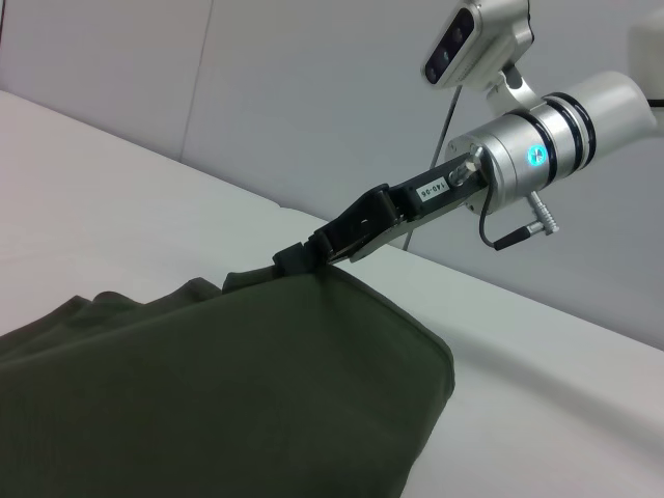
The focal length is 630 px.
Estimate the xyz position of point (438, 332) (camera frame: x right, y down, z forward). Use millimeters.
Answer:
(110, 77, 611)

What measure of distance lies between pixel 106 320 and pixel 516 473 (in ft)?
0.965

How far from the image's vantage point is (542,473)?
0.427 m

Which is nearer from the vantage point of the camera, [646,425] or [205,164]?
[646,425]

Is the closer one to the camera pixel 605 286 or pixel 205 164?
pixel 605 286

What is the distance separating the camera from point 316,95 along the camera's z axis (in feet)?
2.872

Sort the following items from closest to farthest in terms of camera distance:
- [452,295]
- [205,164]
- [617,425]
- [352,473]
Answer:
[352,473] < [617,425] < [452,295] < [205,164]

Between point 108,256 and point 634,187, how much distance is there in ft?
1.948

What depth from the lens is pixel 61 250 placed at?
535 millimetres

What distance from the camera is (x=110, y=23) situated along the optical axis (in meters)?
0.976

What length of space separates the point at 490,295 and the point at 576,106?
360 mm

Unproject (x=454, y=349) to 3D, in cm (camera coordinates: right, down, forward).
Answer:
(12.0, 8.8, 58.3)

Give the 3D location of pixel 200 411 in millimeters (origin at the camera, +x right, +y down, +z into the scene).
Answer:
(-68, 87, 349)

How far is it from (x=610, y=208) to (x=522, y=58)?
0.686ft

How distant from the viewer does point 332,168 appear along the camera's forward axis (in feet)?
2.911

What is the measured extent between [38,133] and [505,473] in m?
0.765

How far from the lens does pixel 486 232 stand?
2.706ft

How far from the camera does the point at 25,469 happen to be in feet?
0.931

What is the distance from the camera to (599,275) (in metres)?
0.784

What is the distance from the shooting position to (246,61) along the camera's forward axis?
90.5 cm

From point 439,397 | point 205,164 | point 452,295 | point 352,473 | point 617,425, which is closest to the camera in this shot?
point 352,473

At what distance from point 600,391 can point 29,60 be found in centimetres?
97.2

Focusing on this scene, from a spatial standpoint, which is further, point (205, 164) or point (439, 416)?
point (205, 164)
